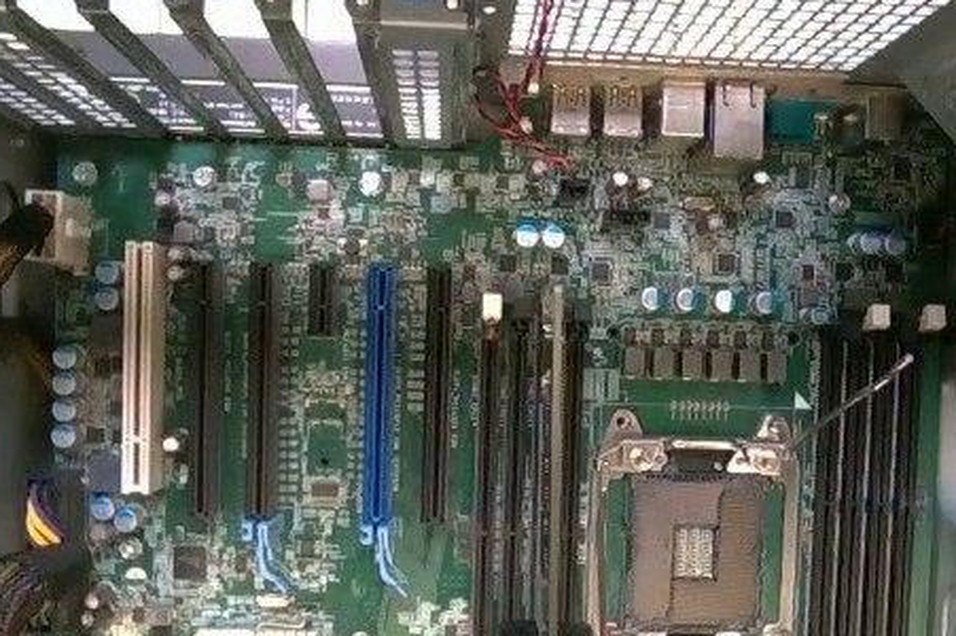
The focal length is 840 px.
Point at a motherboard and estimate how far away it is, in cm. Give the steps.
Location: (391, 401)
Endpoints: (56, 474), (934, 423)
Apparent span = √((934 − 56)² + (474 − 423)²) = 879 px
Actual span ≈ 31.8 cm
Distance from the camera = focal length × actual span ÷ apparent span = 840 × 31.8 ÷ 879 = 30.4 cm
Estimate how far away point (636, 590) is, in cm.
30.5
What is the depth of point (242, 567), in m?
0.300
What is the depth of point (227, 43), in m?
0.205
